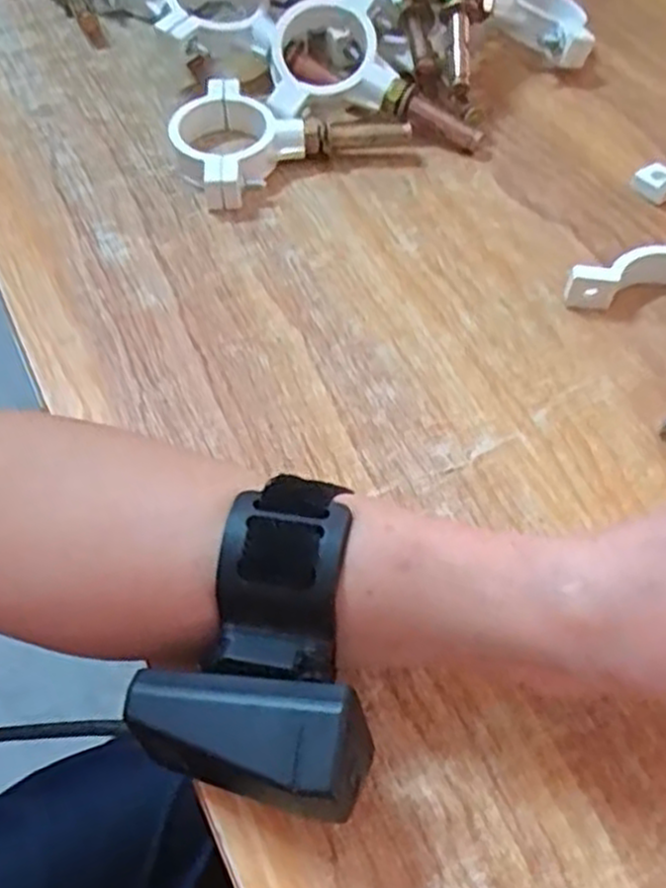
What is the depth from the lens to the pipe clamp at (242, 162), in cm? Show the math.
Edges: (204, 197), (302, 121)
True span across the line of sight ~ 6.5 cm
Apparent span = sqrt((302 - 204)**2 + (197 - 121)**2) = 124 px
Focal length ~ 790 px
Depth = focal length * true span / apparent span = 790 * 6.5 / 124 = 41.4 cm
